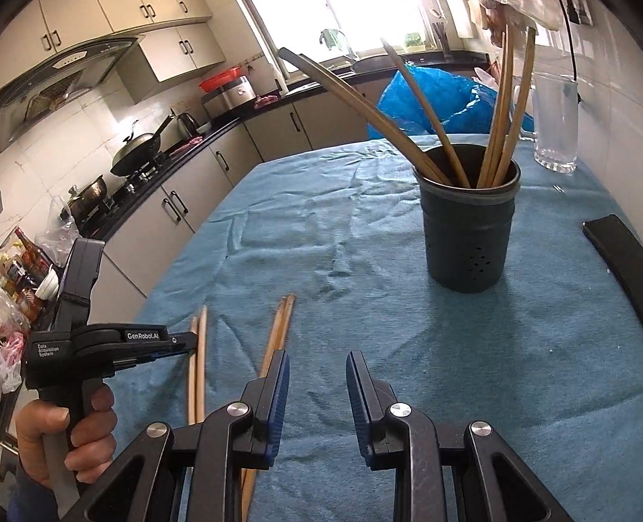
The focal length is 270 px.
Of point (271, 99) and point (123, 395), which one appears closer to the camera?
point (123, 395)

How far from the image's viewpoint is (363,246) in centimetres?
28.7

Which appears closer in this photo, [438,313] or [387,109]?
[438,313]

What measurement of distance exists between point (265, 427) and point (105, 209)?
127.9cm

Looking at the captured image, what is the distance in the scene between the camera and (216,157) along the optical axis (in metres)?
1.29

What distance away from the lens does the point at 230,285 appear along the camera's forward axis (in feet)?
1.03

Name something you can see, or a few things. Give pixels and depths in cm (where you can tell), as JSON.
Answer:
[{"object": "clear glass", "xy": [558, 120]}, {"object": "black phone", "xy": [628, 274]}, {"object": "dark holder", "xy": [470, 230], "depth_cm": 16.1}, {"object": "blue plastic bag", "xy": [435, 100], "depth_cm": 61.0}]

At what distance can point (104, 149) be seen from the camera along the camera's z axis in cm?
110.2

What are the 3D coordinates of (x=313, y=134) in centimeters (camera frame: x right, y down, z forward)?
(-4.3, -74.4, 145.2)

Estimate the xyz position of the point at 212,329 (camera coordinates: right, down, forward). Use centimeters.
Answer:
(-11.8, 7.2, 26.8)

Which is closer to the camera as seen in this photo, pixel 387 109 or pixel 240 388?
pixel 240 388

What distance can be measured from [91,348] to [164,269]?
102.2 cm

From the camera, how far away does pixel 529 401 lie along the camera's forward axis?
4.77 inches

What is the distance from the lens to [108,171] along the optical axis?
114.3 centimetres

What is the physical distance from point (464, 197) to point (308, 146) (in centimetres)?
153.2

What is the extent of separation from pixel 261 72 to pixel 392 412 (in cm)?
225.1

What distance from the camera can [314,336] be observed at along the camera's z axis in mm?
224

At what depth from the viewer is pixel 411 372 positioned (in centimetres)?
17.3
